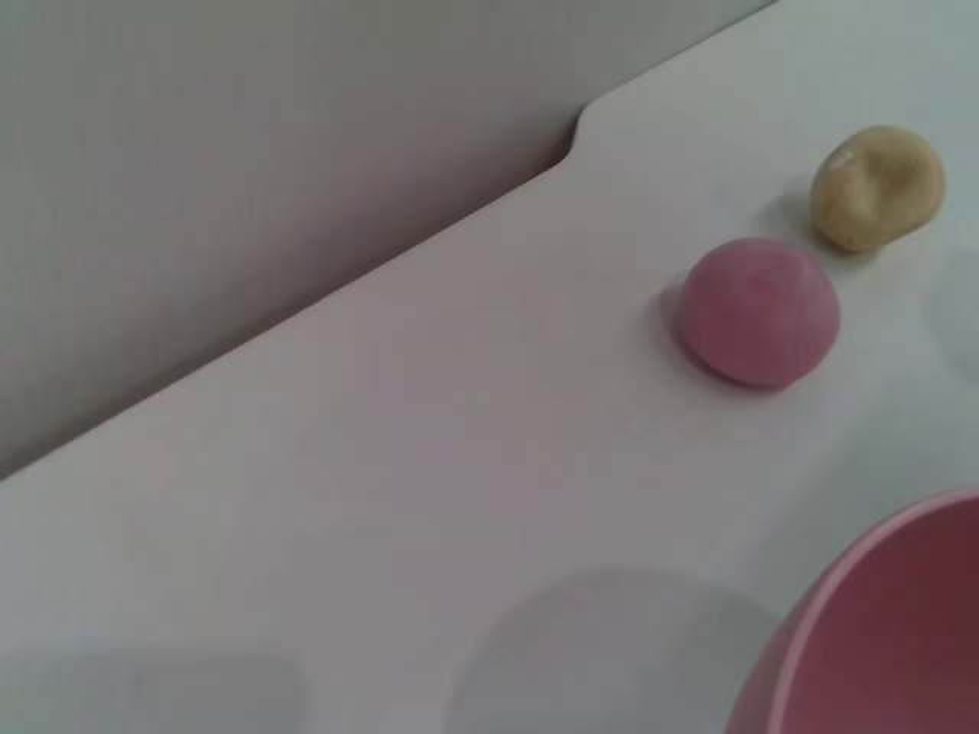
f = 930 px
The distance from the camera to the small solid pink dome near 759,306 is 372 mm.
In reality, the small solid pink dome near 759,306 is 64 mm wide.
